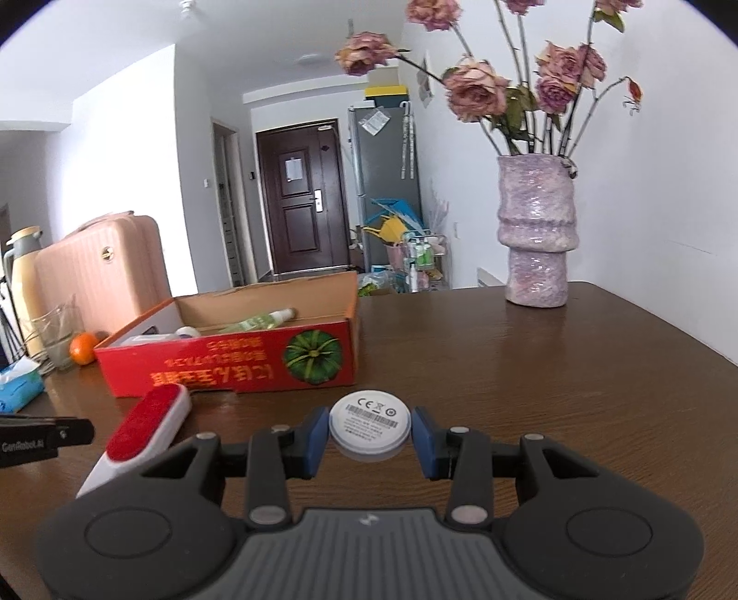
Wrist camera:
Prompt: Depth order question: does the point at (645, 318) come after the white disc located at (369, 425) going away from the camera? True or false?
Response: True.

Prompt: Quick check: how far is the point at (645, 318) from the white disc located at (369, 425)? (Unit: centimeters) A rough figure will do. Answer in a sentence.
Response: distance from the point at (645, 318) to the white disc located at (369, 425) is roughly 52 centimeters

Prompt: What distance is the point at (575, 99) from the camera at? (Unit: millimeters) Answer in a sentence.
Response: From the viewpoint of this photo, the point at (575, 99) is 314 millimeters away.

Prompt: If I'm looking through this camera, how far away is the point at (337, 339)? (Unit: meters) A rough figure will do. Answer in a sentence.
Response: The point at (337, 339) sits 0.32 meters from the camera.

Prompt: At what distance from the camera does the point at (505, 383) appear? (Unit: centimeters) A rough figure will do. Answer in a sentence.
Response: In camera coordinates, the point at (505, 383) has a depth of 32 centimeters.

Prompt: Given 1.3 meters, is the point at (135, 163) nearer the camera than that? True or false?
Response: False.

